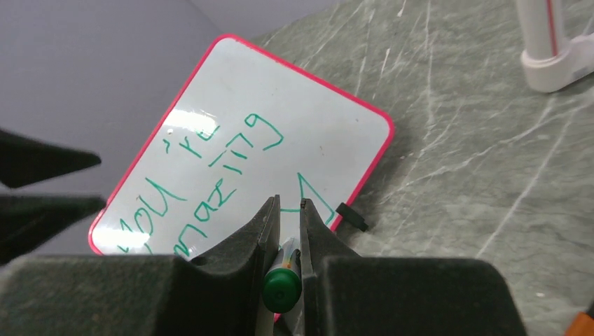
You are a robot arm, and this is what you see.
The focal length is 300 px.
Prompt: Check whether the distance from the camera to point column 90, row 52 is below 40 cm. Yes or no?
Response: No

Prompt: For this image, determine the depth of point column 509, row 46. I need it in centimetres. Answer in a sentence.
Response: Seen from the camera, point column 509, row 46 lies at a depth of 33.1 cm.

Prompt: Please tell me the depth of point column 238, row 69 as seen from the camera. I need it in centimetres. Answer in a sentence.
Response: Looking through the camera, point column 238, row 69 is about 40.5 cm away.

